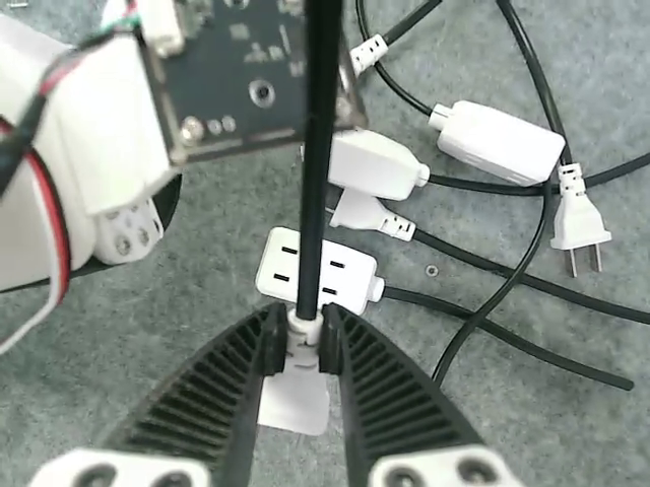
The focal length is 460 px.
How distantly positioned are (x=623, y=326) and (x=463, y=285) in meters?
0.083

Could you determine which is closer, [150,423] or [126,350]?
[150,423]

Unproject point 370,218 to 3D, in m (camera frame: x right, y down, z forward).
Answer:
(0.023, -0.010, 0.215)

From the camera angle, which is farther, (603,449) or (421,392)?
(603,449)

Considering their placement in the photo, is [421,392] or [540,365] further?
[540,365]

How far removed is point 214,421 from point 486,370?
17.4cm

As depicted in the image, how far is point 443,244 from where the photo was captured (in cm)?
22.5

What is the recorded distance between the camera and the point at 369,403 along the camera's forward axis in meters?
0.092

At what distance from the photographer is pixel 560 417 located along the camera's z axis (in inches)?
8.85

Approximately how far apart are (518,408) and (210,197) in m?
0.181

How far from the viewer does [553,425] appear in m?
0.224

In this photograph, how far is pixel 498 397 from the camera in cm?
22.4

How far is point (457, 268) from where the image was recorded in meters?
0.228

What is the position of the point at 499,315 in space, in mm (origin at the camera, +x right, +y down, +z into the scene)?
(88, 37, 227)

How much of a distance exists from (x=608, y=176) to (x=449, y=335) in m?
0.112

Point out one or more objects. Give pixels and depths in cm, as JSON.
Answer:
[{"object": "socket block", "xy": [340, 277], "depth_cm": 20.5}]

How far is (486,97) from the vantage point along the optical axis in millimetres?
235

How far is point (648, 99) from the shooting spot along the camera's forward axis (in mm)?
238
